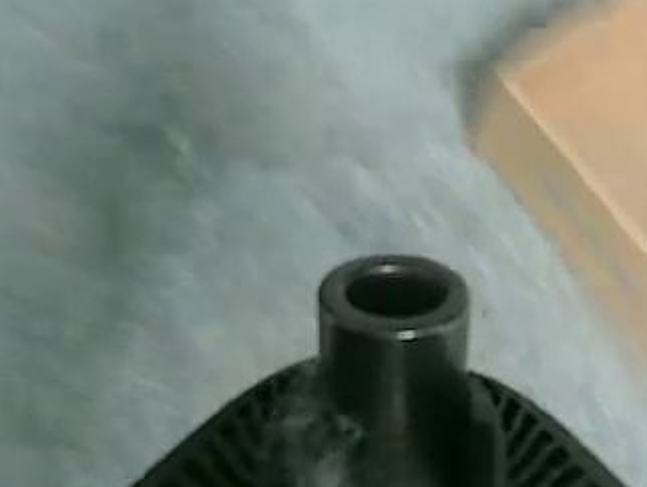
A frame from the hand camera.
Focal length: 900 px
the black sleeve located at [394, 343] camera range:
0.111 m.
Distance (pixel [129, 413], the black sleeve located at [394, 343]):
0.235 m.
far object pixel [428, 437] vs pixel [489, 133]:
Pixel [489, 133].
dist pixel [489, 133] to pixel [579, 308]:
0.081 m.
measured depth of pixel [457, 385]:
0.117 m.
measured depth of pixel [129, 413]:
0.328 m.
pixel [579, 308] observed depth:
0.361 m.
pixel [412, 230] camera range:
0.365 m.
